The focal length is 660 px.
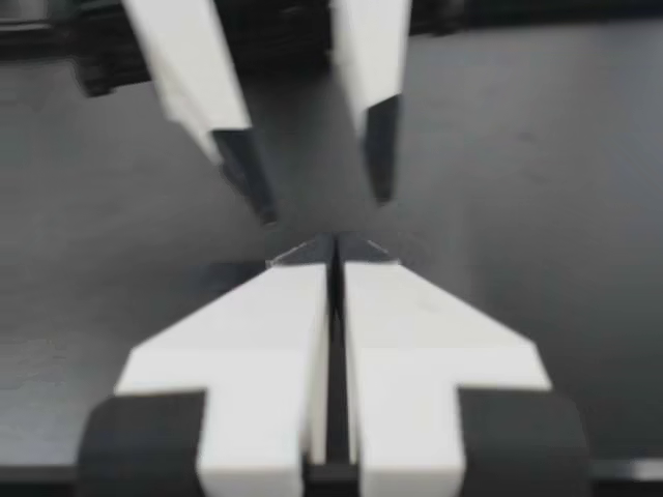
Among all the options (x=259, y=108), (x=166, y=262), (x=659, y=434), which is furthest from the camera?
(x=259, y=108)

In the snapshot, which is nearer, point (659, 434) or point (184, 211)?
point (659, 434)

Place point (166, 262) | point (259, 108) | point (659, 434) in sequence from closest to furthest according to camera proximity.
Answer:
1. point (659, 434)
2. point (166, 262)
3. point (259, 108)

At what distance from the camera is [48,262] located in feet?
1.480

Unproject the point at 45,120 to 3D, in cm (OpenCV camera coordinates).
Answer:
(-23.1, -11.2, 53.8)

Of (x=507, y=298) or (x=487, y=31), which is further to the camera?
(x=487, y=31)

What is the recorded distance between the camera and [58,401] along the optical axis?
392 millimetres

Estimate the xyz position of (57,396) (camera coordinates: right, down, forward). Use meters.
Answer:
(-0.162, 0.083, 0.394)

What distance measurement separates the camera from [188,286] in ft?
1.434

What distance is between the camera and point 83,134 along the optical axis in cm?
52.7

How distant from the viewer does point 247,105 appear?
0.547 metres

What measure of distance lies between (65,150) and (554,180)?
1.232ft

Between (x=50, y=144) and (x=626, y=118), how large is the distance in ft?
1.509

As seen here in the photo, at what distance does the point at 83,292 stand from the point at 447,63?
0.356m

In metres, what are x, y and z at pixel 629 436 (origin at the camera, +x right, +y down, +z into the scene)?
(0.170, 0.101, 0.371)

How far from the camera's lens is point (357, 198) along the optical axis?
0.482 meters

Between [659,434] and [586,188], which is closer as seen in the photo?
[659,434]

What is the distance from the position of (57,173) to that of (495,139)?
1.111 feet

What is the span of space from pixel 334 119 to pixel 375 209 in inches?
3.99

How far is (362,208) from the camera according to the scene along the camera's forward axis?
18.73 inches

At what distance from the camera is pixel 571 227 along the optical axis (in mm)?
463

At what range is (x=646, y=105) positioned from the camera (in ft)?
1.771

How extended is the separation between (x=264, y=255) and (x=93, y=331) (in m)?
0.121
